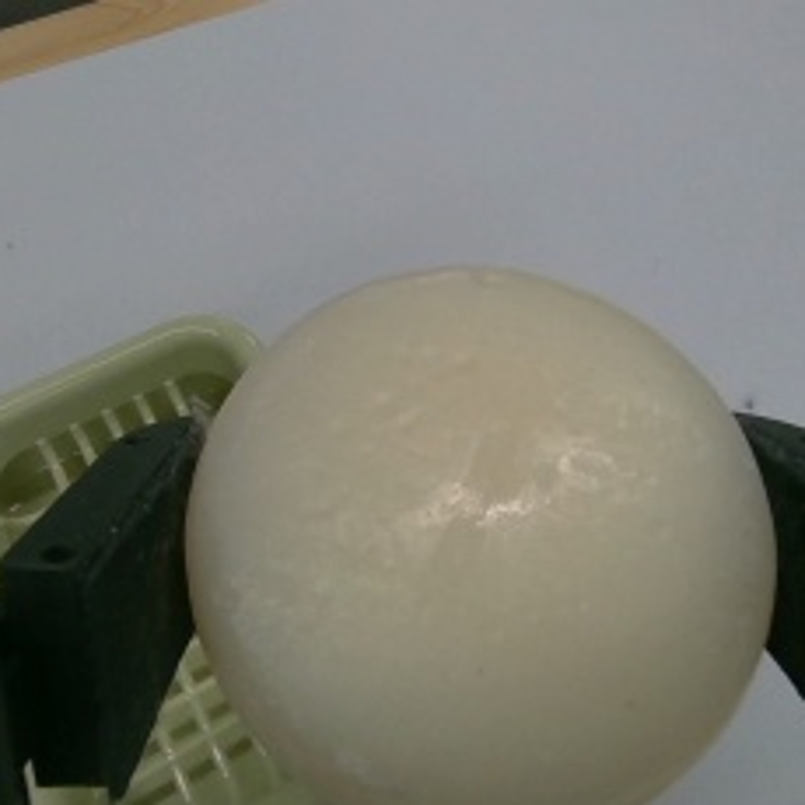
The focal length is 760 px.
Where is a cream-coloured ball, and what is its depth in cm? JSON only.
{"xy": [484, 551], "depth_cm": 7.0}
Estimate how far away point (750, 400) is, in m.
0.219
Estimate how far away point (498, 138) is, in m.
0.276
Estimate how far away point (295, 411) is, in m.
0.081
